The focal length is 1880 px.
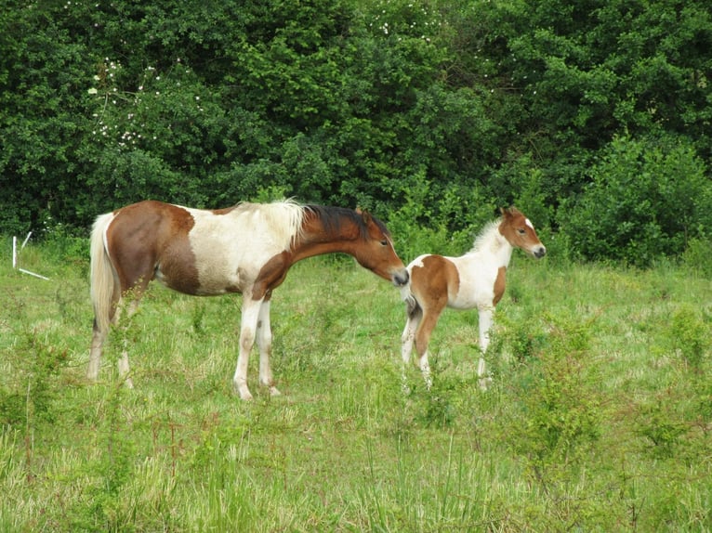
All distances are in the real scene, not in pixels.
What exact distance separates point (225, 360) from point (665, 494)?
9106 mm

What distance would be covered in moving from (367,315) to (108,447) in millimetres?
14548

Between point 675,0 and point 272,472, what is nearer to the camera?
point 272,472

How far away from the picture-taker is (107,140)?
40.1 m

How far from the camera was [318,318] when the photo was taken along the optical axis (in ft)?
65.5

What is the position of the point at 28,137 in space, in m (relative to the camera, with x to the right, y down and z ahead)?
(-6.72, -2.64, 38.62)

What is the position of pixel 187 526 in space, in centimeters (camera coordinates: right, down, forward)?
(-89, 138, 998)

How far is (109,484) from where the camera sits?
10.2 meters

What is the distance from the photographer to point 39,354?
41.9ft

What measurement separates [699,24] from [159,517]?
1351 inches

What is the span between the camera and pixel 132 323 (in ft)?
42.9

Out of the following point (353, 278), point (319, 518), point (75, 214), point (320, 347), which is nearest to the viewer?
point (319, 518)

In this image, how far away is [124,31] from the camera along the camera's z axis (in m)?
42.1

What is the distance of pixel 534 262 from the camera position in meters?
36.5

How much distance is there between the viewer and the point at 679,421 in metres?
13.2

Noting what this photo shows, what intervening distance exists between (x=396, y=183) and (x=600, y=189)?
18.7 ft

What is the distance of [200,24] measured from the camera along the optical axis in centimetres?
4181

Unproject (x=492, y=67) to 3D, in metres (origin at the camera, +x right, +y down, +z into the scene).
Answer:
(3.44, -5.03, 47.50)

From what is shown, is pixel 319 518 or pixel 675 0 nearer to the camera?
pixel 319 518

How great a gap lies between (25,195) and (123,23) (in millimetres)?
4386

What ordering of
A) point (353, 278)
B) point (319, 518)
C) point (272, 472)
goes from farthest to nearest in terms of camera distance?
point (353, 278) > point (272, 472) > point (319, 518)

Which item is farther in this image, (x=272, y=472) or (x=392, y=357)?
(x=392, y=357)

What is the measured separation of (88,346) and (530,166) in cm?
2586
